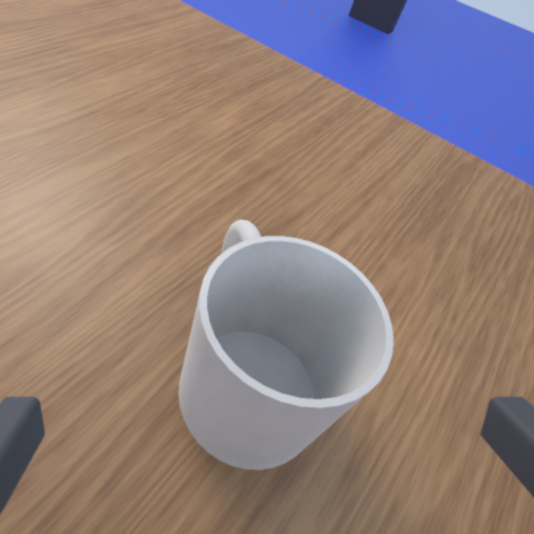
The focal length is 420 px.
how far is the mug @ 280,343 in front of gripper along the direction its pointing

about 15.1 cm

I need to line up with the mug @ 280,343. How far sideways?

right 2.9 cm

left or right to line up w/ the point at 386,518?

right

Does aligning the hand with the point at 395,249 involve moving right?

yes

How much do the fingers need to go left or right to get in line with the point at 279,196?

right 4.3 cm

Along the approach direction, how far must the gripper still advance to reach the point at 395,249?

about 24.4 cm

